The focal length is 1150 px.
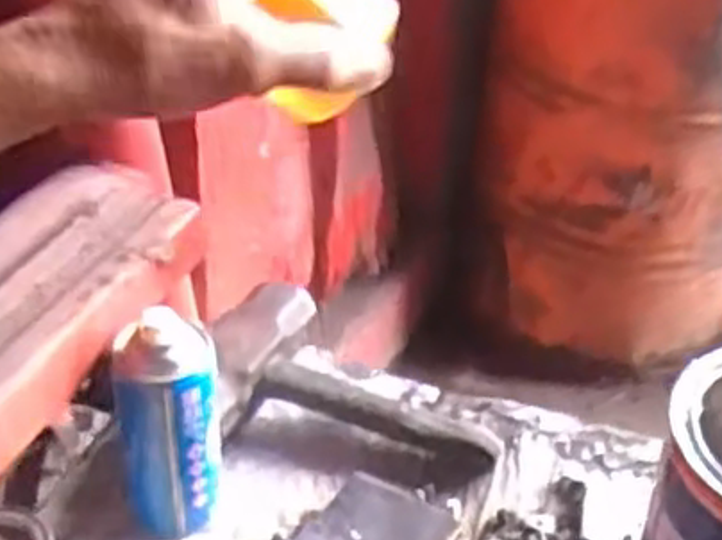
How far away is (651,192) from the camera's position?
1.774 metres

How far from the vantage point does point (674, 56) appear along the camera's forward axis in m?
1.684

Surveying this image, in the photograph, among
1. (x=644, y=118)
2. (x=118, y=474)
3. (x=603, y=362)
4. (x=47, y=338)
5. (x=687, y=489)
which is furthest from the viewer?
(x=603, y=362)

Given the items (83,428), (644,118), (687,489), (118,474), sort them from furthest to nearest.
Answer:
(644,118) > (83,428) > (118,474) > (687,489)

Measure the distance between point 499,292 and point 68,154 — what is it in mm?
1026

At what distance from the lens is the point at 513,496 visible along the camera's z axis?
87.5cm

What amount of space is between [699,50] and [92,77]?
1.367 m

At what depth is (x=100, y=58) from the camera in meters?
0.442

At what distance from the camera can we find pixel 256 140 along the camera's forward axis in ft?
4.695

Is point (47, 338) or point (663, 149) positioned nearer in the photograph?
point (47, 338)

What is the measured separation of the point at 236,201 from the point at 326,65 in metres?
1.033

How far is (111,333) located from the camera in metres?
0.760

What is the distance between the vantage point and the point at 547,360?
6.719 ft

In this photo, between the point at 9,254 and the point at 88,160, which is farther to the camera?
the point at 88,160

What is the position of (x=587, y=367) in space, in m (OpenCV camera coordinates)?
(0.409, 0.176, 2.055)

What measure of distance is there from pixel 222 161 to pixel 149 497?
606mm

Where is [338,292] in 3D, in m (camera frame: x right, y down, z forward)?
(-0.036, 0.037, 1.873)

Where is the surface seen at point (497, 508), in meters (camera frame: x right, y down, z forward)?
(0.104, 0.181, 0.861)

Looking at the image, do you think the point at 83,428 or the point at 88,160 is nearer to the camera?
the point at 88,160

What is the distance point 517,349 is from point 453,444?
110.4cm

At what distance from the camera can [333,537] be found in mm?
808

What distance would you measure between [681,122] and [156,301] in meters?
1.185

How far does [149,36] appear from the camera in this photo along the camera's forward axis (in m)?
0.440
